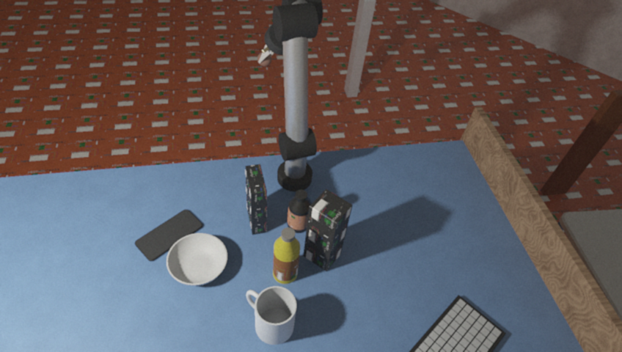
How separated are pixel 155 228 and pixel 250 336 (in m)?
0.37

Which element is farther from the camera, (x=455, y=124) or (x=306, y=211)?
(x=455, y=124)

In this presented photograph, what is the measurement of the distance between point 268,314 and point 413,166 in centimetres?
64.0

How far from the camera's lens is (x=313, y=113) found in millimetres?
2560

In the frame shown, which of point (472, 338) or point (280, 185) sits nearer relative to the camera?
point (472, 338)

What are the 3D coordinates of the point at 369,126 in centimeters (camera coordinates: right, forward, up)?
(32.2, 252.4, 27.4)

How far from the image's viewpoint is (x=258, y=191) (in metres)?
1.06

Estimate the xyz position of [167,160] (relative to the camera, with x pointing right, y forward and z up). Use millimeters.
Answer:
(-703, 2241, 77)

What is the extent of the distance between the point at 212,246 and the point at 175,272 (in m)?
0.11

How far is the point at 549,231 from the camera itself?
3.670 feet

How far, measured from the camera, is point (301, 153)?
1.19 m

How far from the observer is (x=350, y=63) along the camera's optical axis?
2.55 metres

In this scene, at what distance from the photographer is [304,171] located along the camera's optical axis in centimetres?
126.9

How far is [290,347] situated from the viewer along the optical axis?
0.99m

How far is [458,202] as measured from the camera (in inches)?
51.51

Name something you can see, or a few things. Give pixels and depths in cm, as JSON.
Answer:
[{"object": "bowl", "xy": [196, 259], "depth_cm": 111.4}, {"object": "box", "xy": [326, 229], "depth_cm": 100.8}, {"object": "phone", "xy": [167, 235], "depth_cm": 114.8}, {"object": "bottle", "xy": [298, 211], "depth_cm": 112.7}]

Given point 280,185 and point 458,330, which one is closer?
point 458,330

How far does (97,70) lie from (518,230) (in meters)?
2.42
